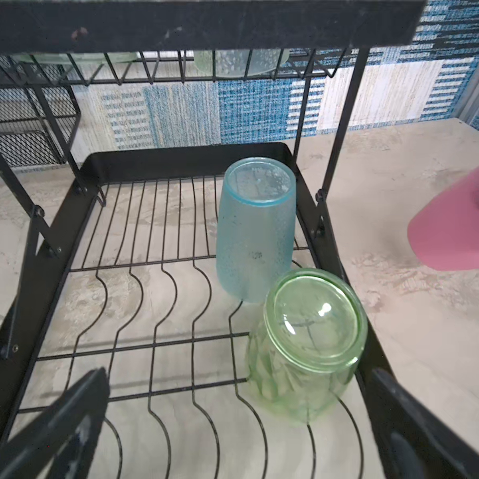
Prompt: If this image were a map with north pointing down, which of the teal cup at (254, 232) or the ribbed green cup at (306, 344) would lie further north?
A: the teal cup
B: the ribbed green cup
Response: B: the ribbed green cup

Prompt: If a scanner read this picture from top to bottom, which of the teal cup at (254, 232) or the ribbed green cup at (306, 344) would get scanned first?
A: the ribbed green cup
B: the teal cup
Response: B: the teal cup

Prompt: Which side of the gripper, right or left, faces away from the ribbed green cup at (306, 344) in the camera image?
A: left
B: right
Response: A: left

